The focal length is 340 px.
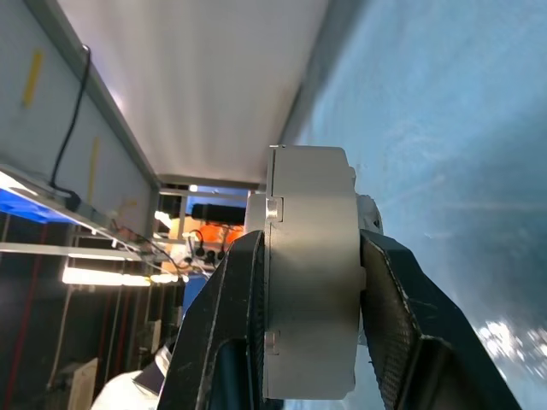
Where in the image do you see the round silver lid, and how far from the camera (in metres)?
(275,206), 0.093 metres

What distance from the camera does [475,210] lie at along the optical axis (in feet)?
0.521

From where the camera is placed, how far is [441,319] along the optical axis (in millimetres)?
62

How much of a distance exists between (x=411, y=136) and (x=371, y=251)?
0.170 metres

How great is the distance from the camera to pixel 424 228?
20.0 centimetres

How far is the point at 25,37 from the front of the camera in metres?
0.433

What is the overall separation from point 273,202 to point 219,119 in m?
0.823

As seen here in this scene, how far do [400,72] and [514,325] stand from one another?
0.611 feet

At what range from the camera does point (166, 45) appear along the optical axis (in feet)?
2.087

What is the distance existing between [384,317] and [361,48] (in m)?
0.333

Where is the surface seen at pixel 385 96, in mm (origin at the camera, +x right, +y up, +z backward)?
(92, 90, -272)

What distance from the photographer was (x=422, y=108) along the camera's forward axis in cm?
21.3

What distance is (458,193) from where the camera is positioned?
17.3cm

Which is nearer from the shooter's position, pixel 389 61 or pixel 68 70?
pixel 389 61

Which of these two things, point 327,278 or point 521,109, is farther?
point 521,109

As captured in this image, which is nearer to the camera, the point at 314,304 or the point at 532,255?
the point at 314,304

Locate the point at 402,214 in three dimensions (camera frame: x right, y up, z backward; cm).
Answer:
(8.8, -0.5, -22.6)

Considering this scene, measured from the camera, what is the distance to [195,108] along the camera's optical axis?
836 mm
